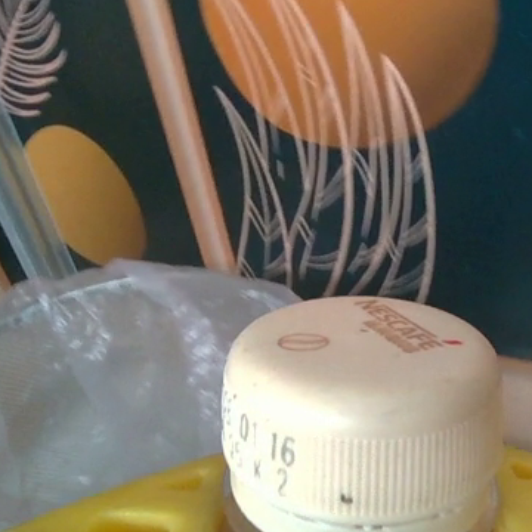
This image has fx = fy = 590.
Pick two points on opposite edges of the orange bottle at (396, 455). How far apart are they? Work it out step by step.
Actual size ≈ 3.3 cm
Endpoints: (225, 455), (501, 455)
Size in the image = 501 − 225 = 276 px
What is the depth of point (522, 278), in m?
0.474
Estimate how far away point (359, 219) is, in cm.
51.0
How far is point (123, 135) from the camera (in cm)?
57.6
